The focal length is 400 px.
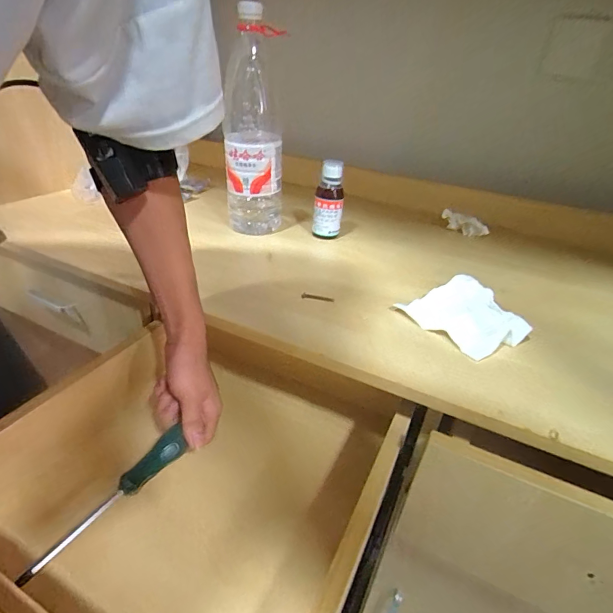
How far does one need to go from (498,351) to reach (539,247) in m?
0.392

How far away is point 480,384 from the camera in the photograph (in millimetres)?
390

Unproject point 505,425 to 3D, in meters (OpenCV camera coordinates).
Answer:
(0.174, 0.104, 0.349)

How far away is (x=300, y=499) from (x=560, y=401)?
0.275m

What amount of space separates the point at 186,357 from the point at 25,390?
0.709 feet

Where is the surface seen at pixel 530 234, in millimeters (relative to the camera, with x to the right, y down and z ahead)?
(436, -139, 796)

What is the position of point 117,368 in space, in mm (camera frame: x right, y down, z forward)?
(-233, 77, 481)

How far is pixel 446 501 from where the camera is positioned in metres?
0.370

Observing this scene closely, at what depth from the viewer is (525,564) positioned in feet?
1.166

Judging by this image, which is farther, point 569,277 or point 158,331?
point 569,277

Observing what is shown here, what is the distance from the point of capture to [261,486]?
17.16 inches

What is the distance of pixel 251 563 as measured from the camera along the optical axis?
1.180ft

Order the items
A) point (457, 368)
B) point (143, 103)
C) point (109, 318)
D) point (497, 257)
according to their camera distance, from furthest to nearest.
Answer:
point (497, 257) → point (109, 318) → point (457, 368) → point (143, 103)

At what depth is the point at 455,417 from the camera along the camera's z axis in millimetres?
367

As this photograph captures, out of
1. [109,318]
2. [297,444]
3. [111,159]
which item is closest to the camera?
[111,159]

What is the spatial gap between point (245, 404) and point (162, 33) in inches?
16.06

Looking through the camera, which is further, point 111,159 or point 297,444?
point 297,444

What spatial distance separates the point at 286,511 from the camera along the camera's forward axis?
409mm

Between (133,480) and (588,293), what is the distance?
0.640m

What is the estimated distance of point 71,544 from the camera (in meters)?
0.364

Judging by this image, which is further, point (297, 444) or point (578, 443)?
point (297, 444)

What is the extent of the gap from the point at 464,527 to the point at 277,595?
0.184 m

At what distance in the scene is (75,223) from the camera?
0.708 meters
